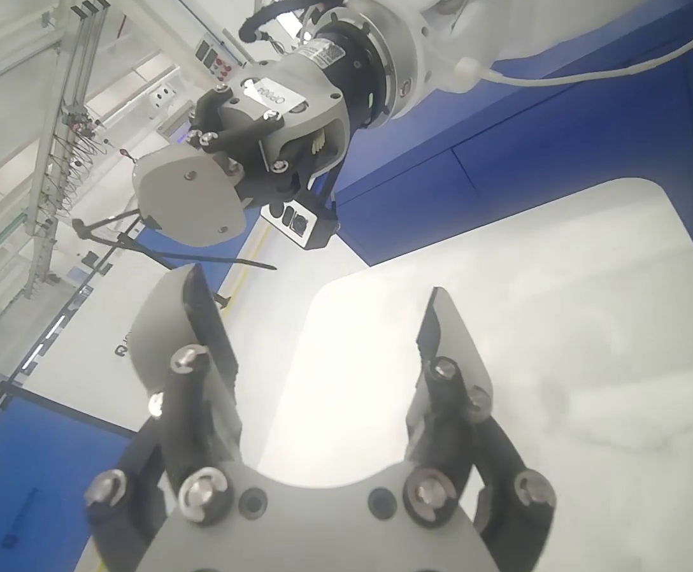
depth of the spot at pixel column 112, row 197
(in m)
The camera is separated from the spot at pixel column 112, row 197 by 4.49 metres.
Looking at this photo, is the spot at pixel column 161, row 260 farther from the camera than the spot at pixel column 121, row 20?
No.
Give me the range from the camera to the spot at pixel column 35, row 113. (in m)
The estimated depth of the spot at pixel column 35, row 113 from the camera is 3.73 metres.
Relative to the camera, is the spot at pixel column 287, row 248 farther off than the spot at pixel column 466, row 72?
Yes.
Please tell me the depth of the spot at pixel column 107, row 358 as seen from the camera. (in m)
The spot at pixel column 107, row 358 sits 2.32 metres from the camera.
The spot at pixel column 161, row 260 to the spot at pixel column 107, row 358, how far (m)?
The distance separating the spot at pixel column 161, row 260 and the spot at pixel column 107, row 358 is roughly 1.00 metres.
